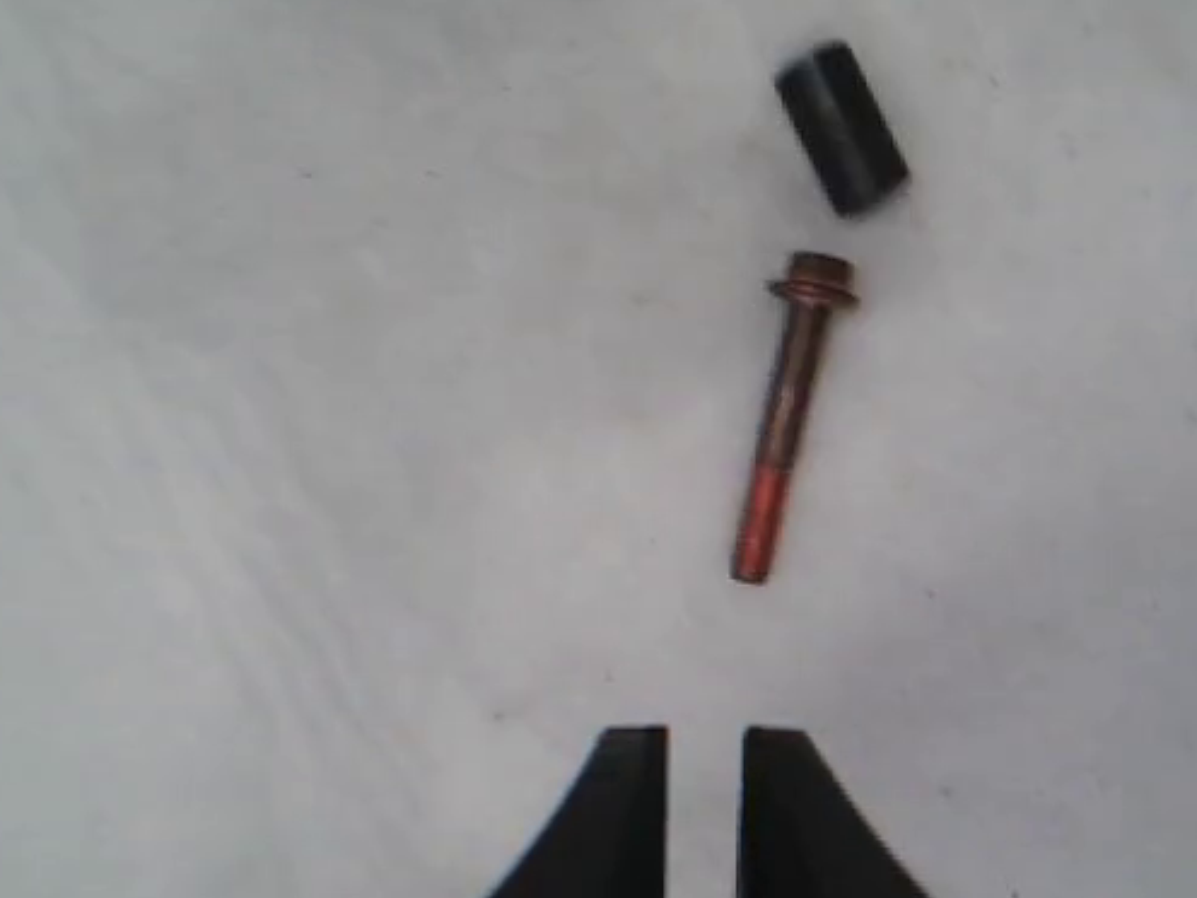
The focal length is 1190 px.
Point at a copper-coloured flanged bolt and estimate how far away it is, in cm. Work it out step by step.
Location: (792, 416)
Edge pixels: (779, 539), (819, 254)
Span in pixels = √((819 - 779)² + (539 - 254)²) = 288 px
Physical span ≈ 6.6 cm
Depth = focal length × physical span / span in pixels = 1190 × 6.6 / 288 = 27.3 cm
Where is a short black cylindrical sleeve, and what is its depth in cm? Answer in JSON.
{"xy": [843, 129], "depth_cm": 26.4}
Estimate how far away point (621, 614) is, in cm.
27.4
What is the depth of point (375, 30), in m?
0.28
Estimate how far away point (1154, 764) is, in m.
0.29
